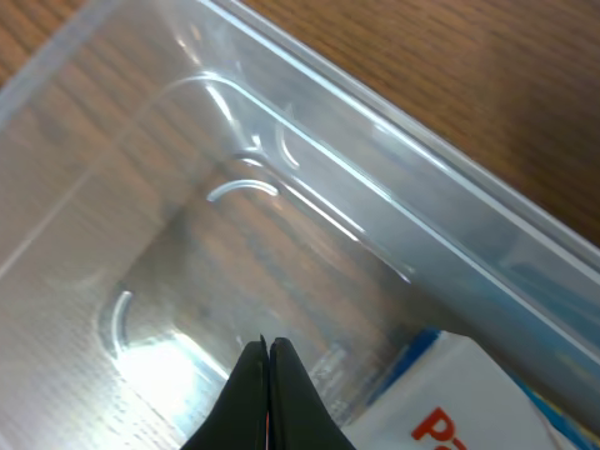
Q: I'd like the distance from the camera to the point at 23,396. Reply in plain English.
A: Estimated at 172 millimeters.
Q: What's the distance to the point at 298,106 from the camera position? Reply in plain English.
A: About 189 millimeters.
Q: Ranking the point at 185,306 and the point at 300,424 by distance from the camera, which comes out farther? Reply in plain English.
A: The point at 185,306 is further.
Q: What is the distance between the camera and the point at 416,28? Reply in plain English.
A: Estimated at 193 millimeters.
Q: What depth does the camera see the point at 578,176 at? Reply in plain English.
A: Roughly 179 millimeters from the viewpoint.
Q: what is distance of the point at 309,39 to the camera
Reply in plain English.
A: Roughly 194 millimeters.
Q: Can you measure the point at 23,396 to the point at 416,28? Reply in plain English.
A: I get 247 millimeters.
